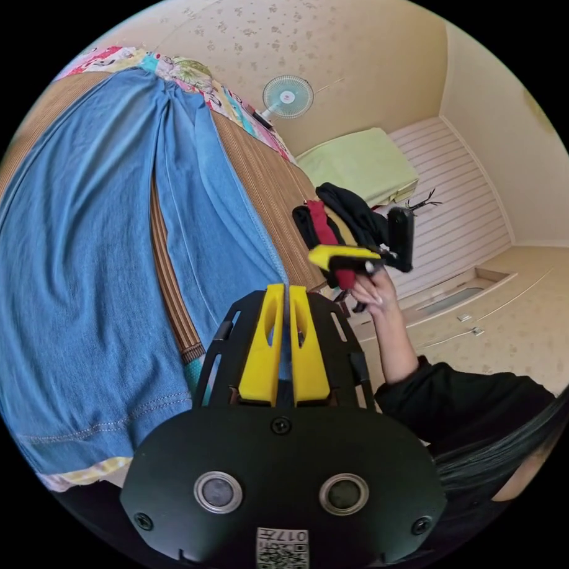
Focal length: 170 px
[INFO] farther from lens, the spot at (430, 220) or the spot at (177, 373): the spot at (430, 220)
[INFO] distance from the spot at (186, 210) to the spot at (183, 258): 9.2 centimeters
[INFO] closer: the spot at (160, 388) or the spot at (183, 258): the spot at (160, 388)
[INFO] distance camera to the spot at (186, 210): 24.1 centimeters
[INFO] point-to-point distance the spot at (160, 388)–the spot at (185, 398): 2.8 centimeters
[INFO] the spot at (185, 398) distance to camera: 13.7 centimeters
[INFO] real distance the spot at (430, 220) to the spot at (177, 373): 269.6 centimeters
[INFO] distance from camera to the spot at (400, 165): 149.1 centimeters
